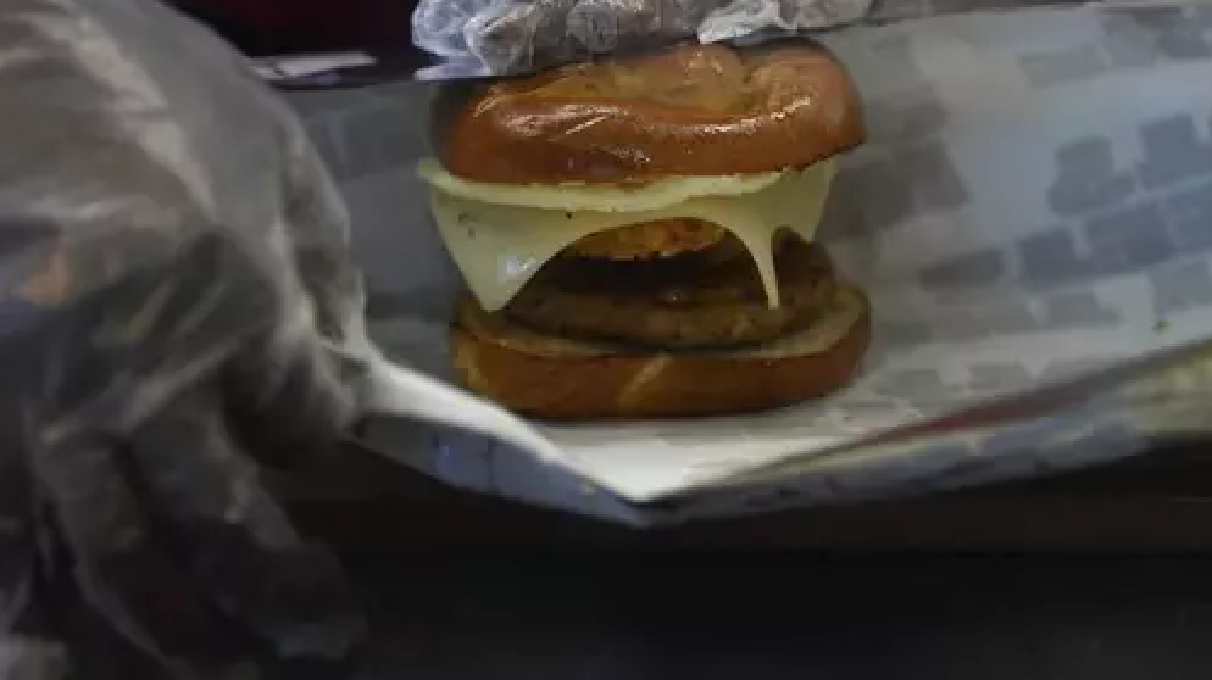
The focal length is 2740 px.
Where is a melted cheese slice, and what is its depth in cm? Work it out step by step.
Location: (588, 210)
Endpoints: (437, 230), (823, 205)
Span in the image = sqrt((823 - 437)^2 + (230 - 205)^2) = 387 px
Real span ≈ 9.5 cm
Distance = focal length * real span / span in the image = 2740 * 9.5 / 387 = 67.3 cm
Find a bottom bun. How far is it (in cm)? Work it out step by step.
Location: (654, 374)
Endpoints: (459, 369), (859, 364)
Span in the image = sqrt((859 - 459)^2 + (369 - 364)^2) = 400 px
Real span ≈ 9.7 cm
Distance = focal length * real span / span in the image = 2740 * 9.7 / 400 = 66.4 cm
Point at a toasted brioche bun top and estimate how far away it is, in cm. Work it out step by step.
Location: (654, 115)
Endpoints: (435, 140), (854, 101)
Span in the image = sqrt((854 - 435)^2 + (140 - 101)^2) = 421 px
Real span ≈ 10.2 cm
Distance = focal length * real span / span in the image = 2740 * 10.2 / 421 = 66.4 cm
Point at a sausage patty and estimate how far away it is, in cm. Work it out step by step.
Location: (679, 298)
Endpoints: (503, 310), (835, 288)
Span in the image = sqrt((835 - 503)^2 + (310 - 288)^2) = 333 px
Real span ≈ 8.2 cm
Distance = focal length * real span / span in the image = 2740 * 8.2 / 333 = 67.5 cm
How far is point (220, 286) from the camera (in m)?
0.590
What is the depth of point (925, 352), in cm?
71.1
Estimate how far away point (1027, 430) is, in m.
0.612
